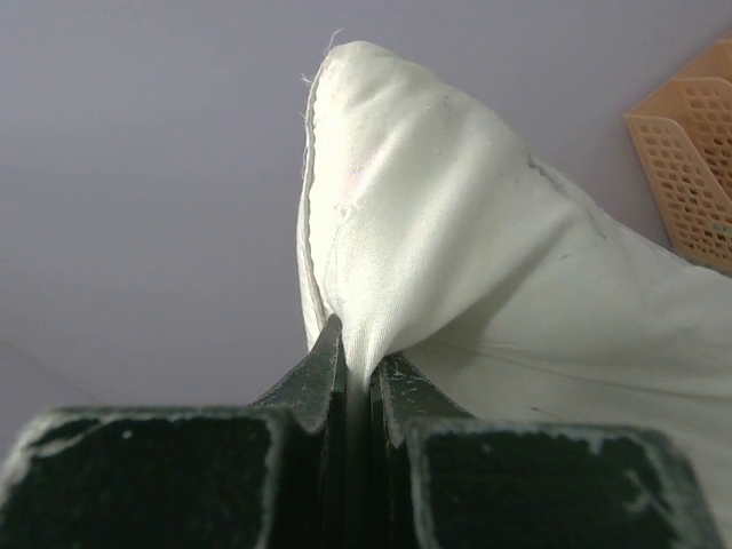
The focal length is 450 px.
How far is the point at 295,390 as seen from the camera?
0.296 ft

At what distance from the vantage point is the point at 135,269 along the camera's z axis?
0.538 m

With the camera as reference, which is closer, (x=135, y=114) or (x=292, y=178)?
(x=135, y=114)

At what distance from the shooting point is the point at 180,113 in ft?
1.605

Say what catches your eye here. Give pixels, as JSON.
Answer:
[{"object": "white fabric", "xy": [458, 263]}]

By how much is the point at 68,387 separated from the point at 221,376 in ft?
0.615

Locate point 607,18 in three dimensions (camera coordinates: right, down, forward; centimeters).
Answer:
(31.9, -34.0, 58.1)

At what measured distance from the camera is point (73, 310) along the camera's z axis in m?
0.537

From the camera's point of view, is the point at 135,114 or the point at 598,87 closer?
the point at 135,114

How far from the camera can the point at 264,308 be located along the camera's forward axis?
60.7cm

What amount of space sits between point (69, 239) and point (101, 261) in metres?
0.040

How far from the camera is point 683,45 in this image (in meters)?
0.624

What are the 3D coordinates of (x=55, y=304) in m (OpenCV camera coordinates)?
(-0.368, 0.032, 0.527)

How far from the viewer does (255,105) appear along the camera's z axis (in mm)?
509

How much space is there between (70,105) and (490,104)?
0.487 meters

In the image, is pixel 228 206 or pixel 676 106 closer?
pixel 228 206

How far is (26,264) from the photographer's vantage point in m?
0.502

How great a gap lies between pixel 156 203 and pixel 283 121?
0.573 feet
